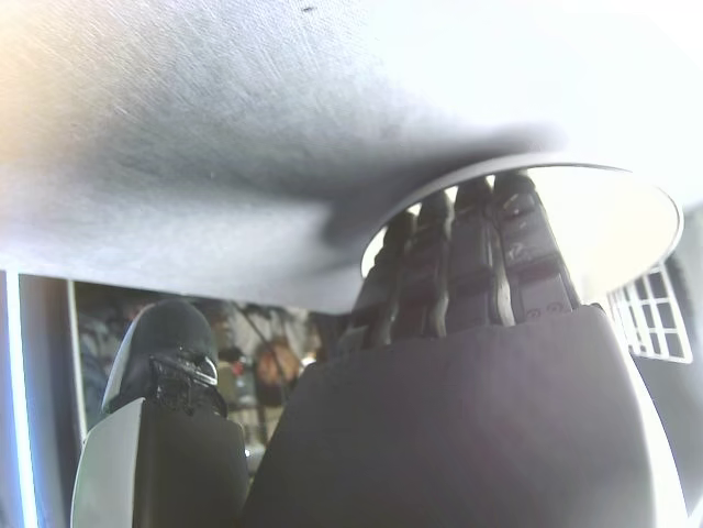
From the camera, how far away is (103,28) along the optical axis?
3.04 inches

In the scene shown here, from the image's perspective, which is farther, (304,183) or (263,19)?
(304,183)

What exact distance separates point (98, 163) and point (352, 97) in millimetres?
91

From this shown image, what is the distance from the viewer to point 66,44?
0.079 meters

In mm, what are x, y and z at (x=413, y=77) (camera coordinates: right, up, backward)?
(12, 64, -114)

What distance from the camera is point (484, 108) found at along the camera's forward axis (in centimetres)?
13.8

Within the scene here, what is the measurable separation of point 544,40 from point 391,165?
0.078m

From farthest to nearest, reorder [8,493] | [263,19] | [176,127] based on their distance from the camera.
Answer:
[8,493] → [176,127] → [263,19]

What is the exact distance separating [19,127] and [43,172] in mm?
27

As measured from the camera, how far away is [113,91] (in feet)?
0.313

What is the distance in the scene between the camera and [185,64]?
92mm

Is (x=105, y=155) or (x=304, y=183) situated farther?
(x=304, y=183)

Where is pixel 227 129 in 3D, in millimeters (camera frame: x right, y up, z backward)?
(-50, 51, -121)

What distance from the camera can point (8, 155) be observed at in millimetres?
111

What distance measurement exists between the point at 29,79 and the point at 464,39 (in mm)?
113

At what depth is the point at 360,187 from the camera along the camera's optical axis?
18.7cm

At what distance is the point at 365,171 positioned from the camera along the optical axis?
17.0cm

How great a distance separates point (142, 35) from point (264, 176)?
0.076 metres

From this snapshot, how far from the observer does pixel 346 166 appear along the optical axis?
0.533 feet

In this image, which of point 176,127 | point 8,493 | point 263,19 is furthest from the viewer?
point 8,493

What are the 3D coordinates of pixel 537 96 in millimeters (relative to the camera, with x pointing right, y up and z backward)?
(61, 70, -137)

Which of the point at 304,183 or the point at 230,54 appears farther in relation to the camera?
the point at 304,183

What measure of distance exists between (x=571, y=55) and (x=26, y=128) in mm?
168
